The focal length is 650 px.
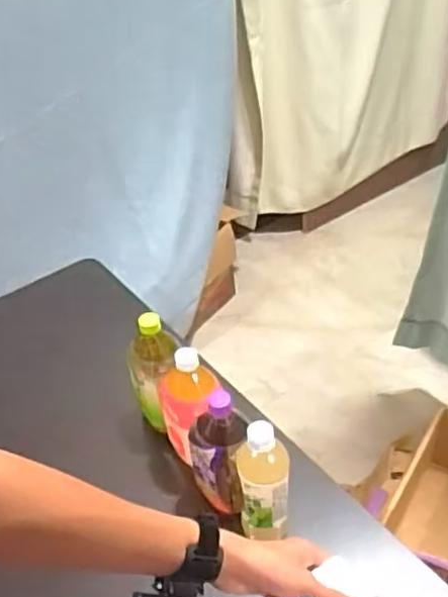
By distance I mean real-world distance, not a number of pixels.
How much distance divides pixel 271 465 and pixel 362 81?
188.4 centimetres

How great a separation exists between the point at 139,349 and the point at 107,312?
0.919 ft

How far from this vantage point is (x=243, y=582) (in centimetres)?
54.2

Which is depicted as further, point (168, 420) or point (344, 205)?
point (344, 205)

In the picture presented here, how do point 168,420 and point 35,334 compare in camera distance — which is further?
point 35,334

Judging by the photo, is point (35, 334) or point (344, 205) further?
point (344, 205)

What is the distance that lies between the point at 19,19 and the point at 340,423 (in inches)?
52.43

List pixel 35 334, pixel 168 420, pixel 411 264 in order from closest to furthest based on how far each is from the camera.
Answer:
pixel 168 420
pixel 35 334
pixel 411 264

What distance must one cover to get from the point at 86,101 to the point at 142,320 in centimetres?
113.3

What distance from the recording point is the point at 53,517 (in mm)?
439

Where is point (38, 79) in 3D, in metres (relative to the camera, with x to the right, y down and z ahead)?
(-0.475, -0.534, 1.847)

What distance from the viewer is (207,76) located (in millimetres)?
2005

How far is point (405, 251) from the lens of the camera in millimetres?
2408

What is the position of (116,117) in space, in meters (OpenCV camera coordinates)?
(-0.294, -0.469, 1.952)

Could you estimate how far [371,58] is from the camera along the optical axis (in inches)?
92.85

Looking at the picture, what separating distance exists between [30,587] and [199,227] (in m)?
1.330

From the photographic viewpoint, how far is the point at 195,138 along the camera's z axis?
201.6cm

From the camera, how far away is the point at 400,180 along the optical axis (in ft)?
8.746

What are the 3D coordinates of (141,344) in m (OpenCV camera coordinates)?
(-0.128, 0.077, 1.016)

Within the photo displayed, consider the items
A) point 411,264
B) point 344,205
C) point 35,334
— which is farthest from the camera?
point 344,205

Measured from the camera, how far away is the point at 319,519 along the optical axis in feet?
3.042

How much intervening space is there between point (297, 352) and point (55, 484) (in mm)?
1712

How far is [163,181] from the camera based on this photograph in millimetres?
1997
